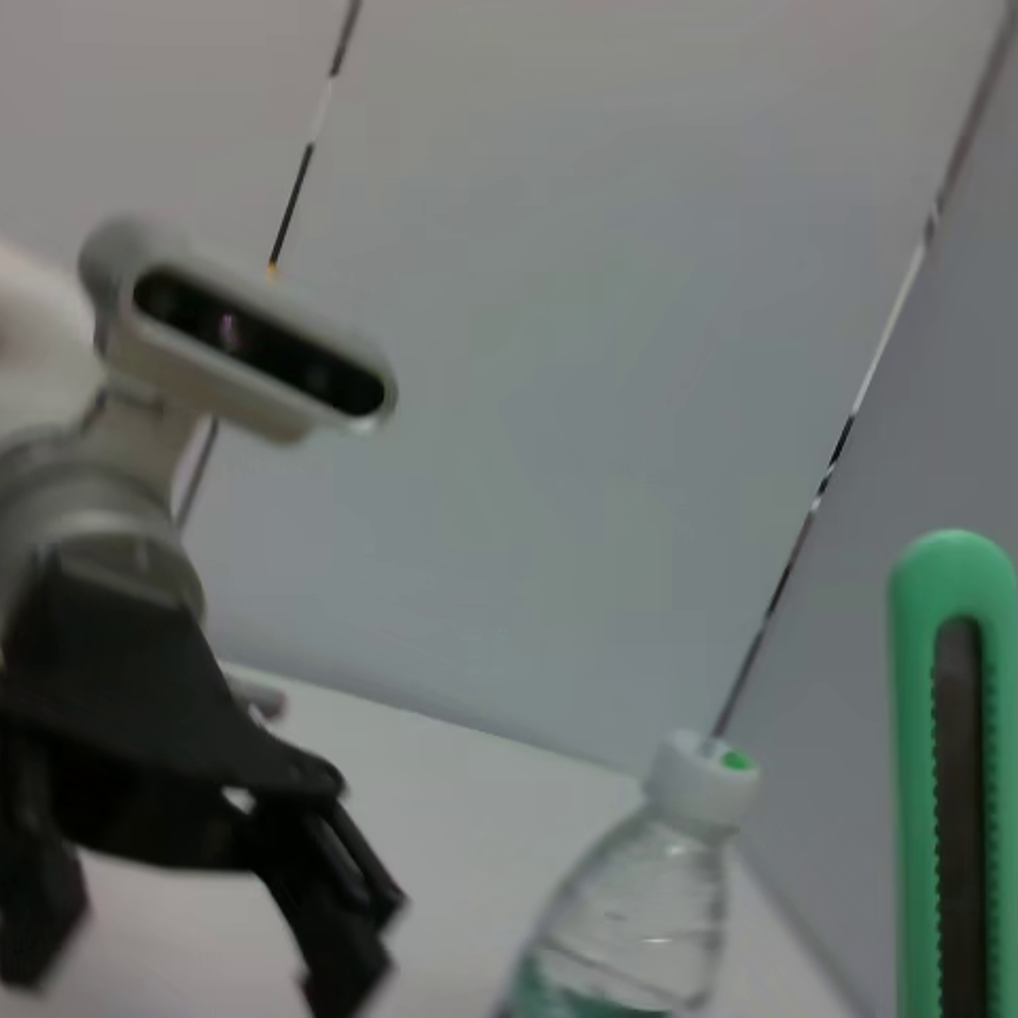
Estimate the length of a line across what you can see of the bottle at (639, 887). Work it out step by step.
True size ≈ 4.8 cm
Edge pixels: (577, 867), (726, 917)
Size in pixels = √((726 − 577)² + (917 − 867)²) = 157 px
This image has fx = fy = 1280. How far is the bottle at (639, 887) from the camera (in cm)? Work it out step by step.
Depth = focal length × true size ÷ size in pixels = 1280 × 4.8 ÷ 157 = 39.1 cm
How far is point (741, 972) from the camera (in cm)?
69.3
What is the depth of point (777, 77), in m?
0.85
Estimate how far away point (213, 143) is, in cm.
77.0
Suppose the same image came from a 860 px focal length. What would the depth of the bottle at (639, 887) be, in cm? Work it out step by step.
Depth = focal length × true size ÷ size in pixels = 860 × 4.8 ÷ 157 = 26.3 cm
